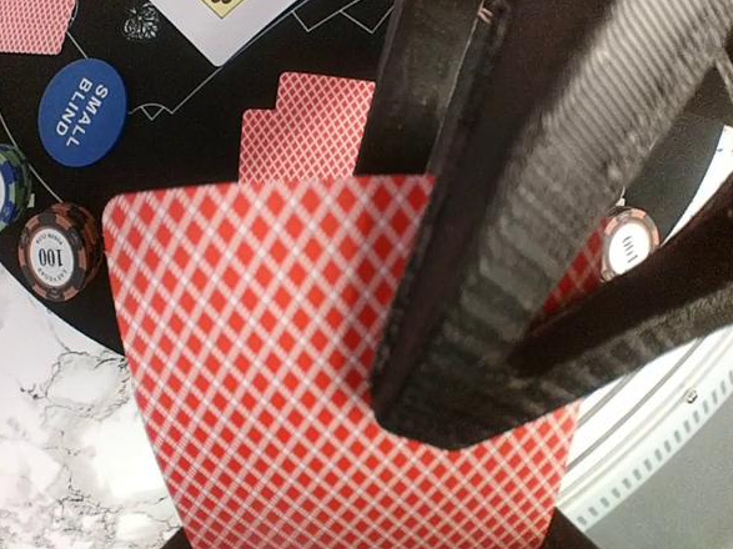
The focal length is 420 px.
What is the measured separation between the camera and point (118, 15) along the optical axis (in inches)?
5.49

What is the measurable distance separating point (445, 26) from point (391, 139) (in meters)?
0.022

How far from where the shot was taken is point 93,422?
0.192 m

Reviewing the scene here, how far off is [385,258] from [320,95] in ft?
0.442

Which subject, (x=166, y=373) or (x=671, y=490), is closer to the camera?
(x=166, y=373)

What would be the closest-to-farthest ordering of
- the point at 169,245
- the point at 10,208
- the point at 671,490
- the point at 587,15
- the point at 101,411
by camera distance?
the point at 587,15 < the point at 169,245 < the point at 10,208 < the point at 101,411 < the point at 671,490

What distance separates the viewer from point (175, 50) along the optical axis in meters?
0.148

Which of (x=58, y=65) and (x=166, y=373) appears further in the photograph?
(x=58, y=65)

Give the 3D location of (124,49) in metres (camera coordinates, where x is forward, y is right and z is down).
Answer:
(0.144, -0.105, -0.098)

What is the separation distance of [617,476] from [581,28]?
320 mm

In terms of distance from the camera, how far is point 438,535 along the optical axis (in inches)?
2.23

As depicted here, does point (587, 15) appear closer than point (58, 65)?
Yes

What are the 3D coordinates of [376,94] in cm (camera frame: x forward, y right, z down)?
(6.7, 0.2, -3.1)

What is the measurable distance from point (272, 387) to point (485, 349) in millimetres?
26

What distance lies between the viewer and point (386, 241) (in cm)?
4.6

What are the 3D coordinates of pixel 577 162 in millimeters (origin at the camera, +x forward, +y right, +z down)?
(26, 15, -8)

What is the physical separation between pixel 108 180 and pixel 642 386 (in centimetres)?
31.6

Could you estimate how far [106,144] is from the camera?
0.152 metres

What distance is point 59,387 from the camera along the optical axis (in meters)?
0.185

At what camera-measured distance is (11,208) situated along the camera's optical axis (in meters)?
0.141

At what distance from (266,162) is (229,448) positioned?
135 millimetres

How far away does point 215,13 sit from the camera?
5.71 inches

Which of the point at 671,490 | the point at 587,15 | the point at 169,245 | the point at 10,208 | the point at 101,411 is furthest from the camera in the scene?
the point at 671,490
